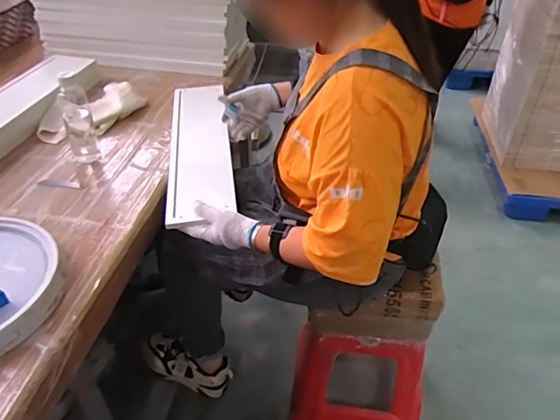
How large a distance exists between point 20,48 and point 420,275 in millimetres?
1346

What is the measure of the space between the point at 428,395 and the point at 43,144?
1.255m

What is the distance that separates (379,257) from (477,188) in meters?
1.876

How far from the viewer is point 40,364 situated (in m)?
0.642

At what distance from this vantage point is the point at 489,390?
1479 mm

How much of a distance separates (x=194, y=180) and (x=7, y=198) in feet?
1.145

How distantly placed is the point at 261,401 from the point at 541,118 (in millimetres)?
1749

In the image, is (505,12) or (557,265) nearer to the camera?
(557,265)

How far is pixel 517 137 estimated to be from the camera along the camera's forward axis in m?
2.185

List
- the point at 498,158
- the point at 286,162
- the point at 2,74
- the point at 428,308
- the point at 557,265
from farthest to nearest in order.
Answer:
the point at 498,158 → the point at 557,265 → the point at 2,74 → the point at 428,308 → the point at 286,162

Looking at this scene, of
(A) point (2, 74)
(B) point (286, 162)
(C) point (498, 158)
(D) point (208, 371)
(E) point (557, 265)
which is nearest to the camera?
(B) point (286, 162)

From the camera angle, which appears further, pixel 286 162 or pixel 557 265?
pixel 557 265

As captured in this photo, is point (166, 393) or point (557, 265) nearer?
point (166, 393)

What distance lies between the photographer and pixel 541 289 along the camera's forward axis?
1.866 m

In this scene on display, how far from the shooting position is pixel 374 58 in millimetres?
653

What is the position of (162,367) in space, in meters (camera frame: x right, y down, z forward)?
(-0.296, 0.396, 1.200)

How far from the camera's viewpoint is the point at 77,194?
923 millimetres

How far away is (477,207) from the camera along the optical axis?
7.271 feet

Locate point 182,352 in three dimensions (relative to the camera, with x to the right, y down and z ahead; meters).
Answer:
(-0.243, 0.356, 1.189)

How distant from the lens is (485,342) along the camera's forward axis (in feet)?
5.385

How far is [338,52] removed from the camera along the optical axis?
76.9 centimetres

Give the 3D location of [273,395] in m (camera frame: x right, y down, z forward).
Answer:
(-0.018, 0.543, 1.384)

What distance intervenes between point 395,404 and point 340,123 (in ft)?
2.976
